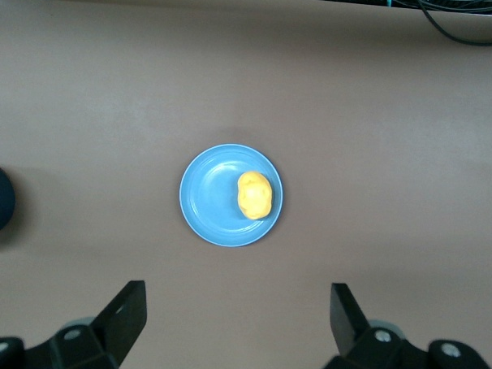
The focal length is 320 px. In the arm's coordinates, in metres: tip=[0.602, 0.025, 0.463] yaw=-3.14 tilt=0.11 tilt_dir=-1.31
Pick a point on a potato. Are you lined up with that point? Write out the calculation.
Potato: pixel (254, 194)
Where the gripper would land: (259, 208)
Offset right in the image ~ -0.009 m
Offset up in the image ~ 0.024 m
Image right, in the arm's axes = (cos(yaw), sin(yaw)) = (cos(-3.14), sin(-3.14)) = (-1.000, -0.002)
Image up, in the arm's axes = (-sin(yaw), cos(yaw)) = (0.002, -1.000)
Move = offset right * image right + offset up * image up = -0.009 * (-1.000, -0.002) + 0.024 * (0.002, -1.000) = (0.009, -0.024) m
Target = tip + move = (0.602, 0.025) + (0.009, -0.024) = (0.611, 0.001) m
Length of the move = sqrt(0.009**2 + (-0.024)**2) = 0.026 m
Lined up (within 0.02 m)? 0.026 >= 0.02, so no
